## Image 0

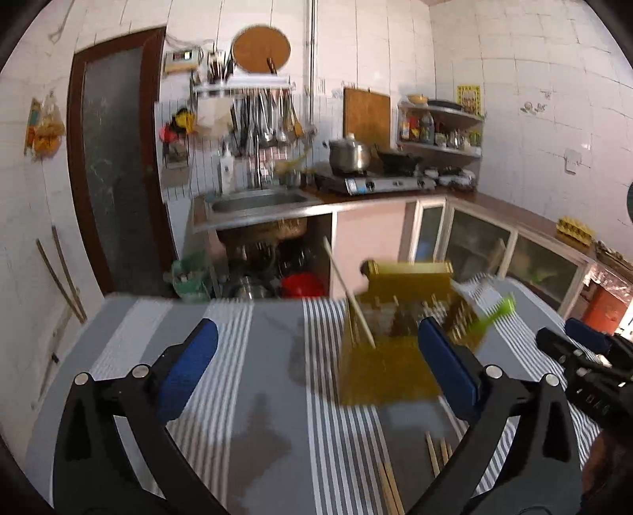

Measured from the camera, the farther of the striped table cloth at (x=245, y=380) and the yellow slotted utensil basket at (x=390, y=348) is the striped table cloth.
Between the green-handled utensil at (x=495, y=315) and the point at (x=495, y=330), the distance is 242 mm.
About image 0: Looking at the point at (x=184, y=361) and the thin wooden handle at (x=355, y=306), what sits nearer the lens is the point at (x=184, y=361).
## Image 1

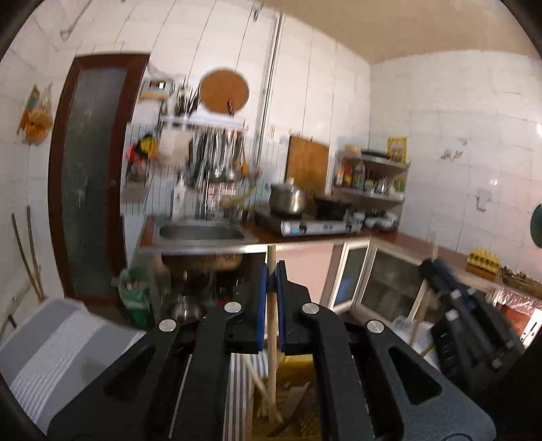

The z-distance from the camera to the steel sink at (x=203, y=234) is 1046 mm.
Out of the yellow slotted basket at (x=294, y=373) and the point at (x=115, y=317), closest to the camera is the yellow slotted basket at (x=294, y=373).
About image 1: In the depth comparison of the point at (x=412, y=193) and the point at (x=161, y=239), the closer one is the point at (x=161, y=239).
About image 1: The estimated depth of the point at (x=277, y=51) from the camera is 1345 mm.
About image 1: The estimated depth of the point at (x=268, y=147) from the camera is 1518 mm.
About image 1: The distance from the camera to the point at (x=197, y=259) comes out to 939 mm.
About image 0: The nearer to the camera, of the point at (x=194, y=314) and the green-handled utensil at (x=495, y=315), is the green-handled utensil at (x=495, y=315).
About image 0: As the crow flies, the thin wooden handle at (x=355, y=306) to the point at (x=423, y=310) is 91 mm.
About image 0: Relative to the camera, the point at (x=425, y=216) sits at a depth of 1423 mm.
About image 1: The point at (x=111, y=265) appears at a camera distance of 1148 mm.
